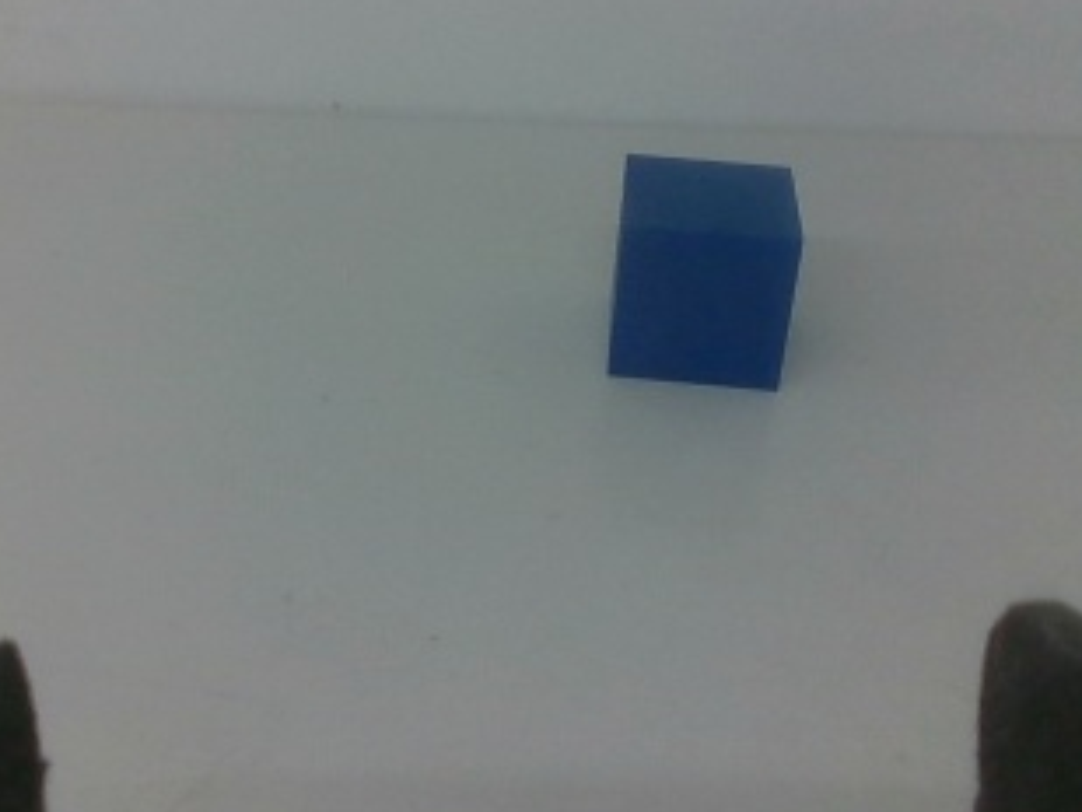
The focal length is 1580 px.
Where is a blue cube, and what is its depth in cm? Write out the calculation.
Location: (705, 225)
Opposite edges: (696, 383), (717, 164)
Apparent size = √((717 - 696)² + (383 - 164)²) = 220 px
Physical size ≈ 6.6 cm
Distance from the camera = focal length × physical size / apparent size = 1580 × 6.6 / 220 = 47.4 cm
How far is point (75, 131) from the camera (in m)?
0.62
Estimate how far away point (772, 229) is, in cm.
44.0
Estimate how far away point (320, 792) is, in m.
0.33
